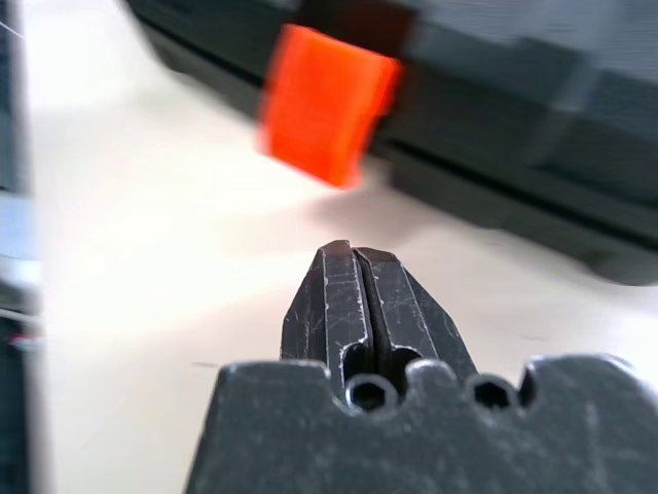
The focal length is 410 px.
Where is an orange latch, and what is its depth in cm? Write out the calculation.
Pixel: (326, 102)
Edge pixels: (299, 170), (346, 42)
Size in pixels = √((346 − 299)² + (170 − 42)²) = 136 px
Actual size ≈ 3.4 cm
Distance = focal length × actual size ÷ size in pixels = 410 × 3.4 ÷ 136 = 10.2 cm
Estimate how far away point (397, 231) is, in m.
0.141
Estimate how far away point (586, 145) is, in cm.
10.6
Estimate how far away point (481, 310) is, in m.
0.128
